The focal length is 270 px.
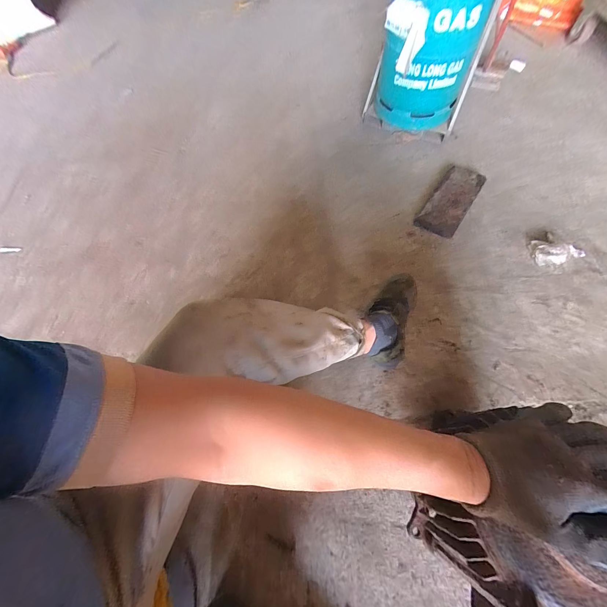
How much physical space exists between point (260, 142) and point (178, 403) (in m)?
1.146

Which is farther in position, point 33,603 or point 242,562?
point 242,562

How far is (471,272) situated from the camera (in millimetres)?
772

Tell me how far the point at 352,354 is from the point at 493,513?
0.346m

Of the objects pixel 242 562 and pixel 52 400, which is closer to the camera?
pixel 52 400

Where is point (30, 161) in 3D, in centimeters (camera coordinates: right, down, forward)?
(-118.6, -61.8, 119.2)

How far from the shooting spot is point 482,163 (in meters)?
0.966

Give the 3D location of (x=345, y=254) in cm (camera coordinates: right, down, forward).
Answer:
(13.0, -15.0, 84.0)

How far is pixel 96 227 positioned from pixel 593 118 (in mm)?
1946

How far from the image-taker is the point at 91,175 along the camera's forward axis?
1.128 metres

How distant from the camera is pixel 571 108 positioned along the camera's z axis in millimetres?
1110

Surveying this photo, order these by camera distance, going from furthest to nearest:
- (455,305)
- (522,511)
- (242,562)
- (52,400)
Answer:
1. (455,305)
2. (242,562)
3. (522,511)
4. (52,400)

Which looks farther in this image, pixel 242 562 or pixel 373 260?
pixel 373 260

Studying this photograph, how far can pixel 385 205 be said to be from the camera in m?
0.934

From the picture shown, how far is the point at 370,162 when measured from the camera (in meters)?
1.066

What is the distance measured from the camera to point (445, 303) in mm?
733

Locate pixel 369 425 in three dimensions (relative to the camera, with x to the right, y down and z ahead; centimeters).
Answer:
(6.3, 11.6, 26.0)

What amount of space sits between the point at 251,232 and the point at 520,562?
88.5 cm

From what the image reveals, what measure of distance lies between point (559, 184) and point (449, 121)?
420mm

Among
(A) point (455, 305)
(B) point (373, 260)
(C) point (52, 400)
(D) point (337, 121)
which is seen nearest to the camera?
(C) point (52, 400)

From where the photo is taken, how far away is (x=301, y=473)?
233 mm

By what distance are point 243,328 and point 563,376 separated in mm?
738

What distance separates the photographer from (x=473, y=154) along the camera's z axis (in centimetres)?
99.1
